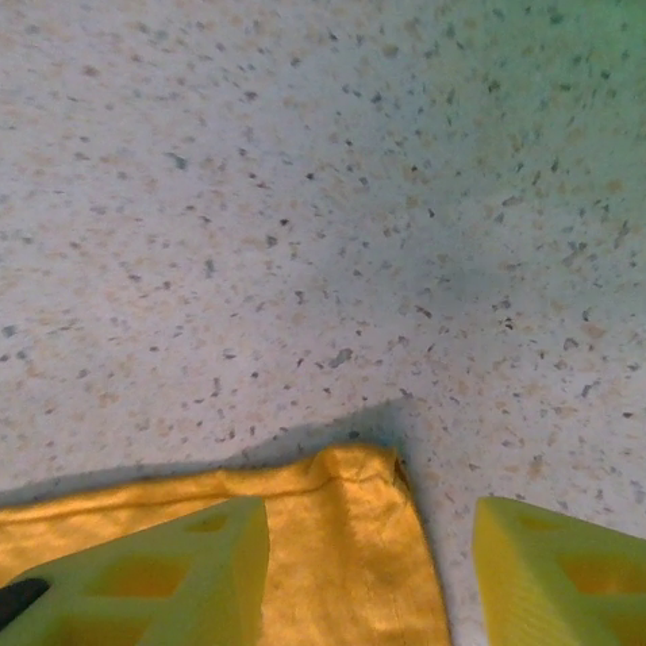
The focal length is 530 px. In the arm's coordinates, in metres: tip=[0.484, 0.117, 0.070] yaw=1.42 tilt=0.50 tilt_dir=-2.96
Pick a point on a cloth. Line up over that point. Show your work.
Cloth: pixel (352, 579)
Going straight down, the gripper lands at: (397, 467)
Error right in the picture ≈ -0.014 m
Error up in the picture ≈ -0.034 m
Picture right, in the arm's axes = (cos(yaw), sin(yaw)) = (cos(1.42), sin(1.42)) = (0.150, 0.989)
Picture up, in the arm's axes = (-sin(yaw), cos(yaw)) = (-0.989, 0.150)
Move = error right * picture right + error up * picture up = -0.014 * (0.150, 0.989) + (-0.034) * (-0.989, 0.150) = (0.032, -0.019) m
New position = tip + move = (0.484, 0.117) + (0.032, -0.019) = (0.516, 0.098) m
Length of the move = sqrt(0.032^2 + (-0.019)^2) = 0.037 m
Lined up before moving (within 0.02 m)? 0.037 >= 0.02, so no
